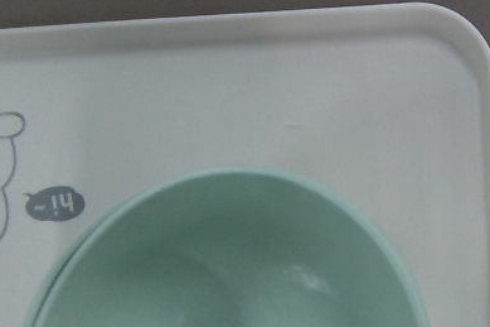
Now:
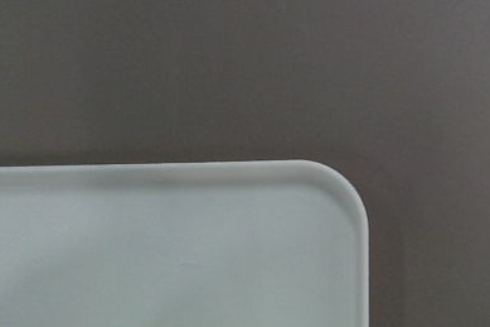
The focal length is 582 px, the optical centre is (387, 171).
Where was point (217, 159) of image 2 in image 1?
[318, 9]
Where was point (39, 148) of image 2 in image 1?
[117, 5]
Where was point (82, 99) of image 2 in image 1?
out of view
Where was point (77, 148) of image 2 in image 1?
[160, 3]
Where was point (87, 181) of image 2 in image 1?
[174, 38]
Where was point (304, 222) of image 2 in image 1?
[420, 76]
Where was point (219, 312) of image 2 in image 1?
[330, 177]
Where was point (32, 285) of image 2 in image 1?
[119, 155]
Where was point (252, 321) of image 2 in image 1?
[367, 186]
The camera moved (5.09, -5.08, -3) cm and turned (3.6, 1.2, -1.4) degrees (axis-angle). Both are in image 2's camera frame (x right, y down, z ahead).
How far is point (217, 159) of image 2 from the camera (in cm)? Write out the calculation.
Match in image 1: (318, 9)
Lens distortion: small
With the camera's turn undone = (318, 9) rotated by (-3.6, -1.2, 1.4) degrees = (310, 46)
Parallax in y = 46 - 159 = -113 px
Pixels from centre = 46 - 171 = -125 px
Depth = (focal length * move down - pixels from centre * move ahead) / parallax = (582 * (-5.08) - (-125) * (-3)) / (-113) = (-2956.56 - 375) / (-113) = -3331.56 / (-113) = 29.5 cm
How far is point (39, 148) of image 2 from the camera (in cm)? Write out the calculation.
Match in image 1: (117, 5)
Lens distortion: small
With the camera's turn undone = (117, 5) rotated by (-3.6, -1.2, 1.4) degrees = (110, 36)
Parallax in y = 36 - 148 = -112 px
Pixels from centre = 36 - 171 = -135 px
Depth = (focal length * move down - pixels from centre * move ahead) / parallax = (582 * (-5.08) - (-135) * (-3)) / (-112) = (-2956.56 - 405) / (-112) = -3361.56 / (-112) = 30.0 cm
